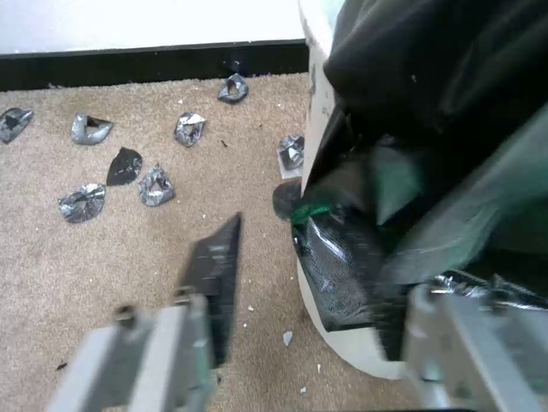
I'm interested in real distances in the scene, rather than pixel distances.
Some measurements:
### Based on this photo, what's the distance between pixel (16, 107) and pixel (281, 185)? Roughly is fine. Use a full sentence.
The vector from pixel (16, 107) to pixel (281, 185) has a length of 0.49 metres.

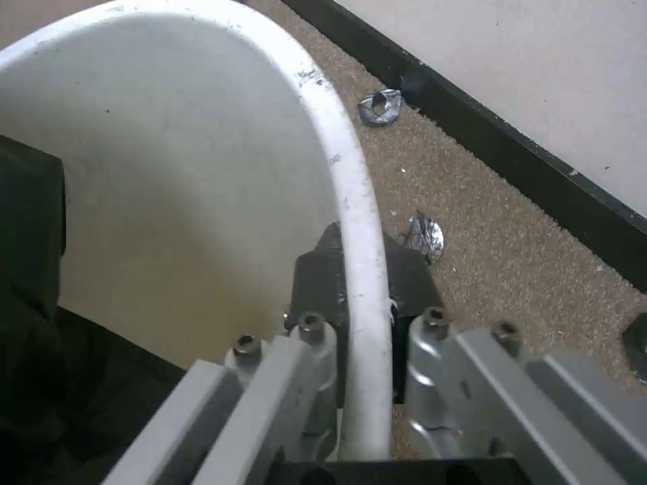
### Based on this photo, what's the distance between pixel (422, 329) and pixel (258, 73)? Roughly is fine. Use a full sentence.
The vector from pixel (422, 329) to pixel (258, 73) has a length of 0.11 metres.

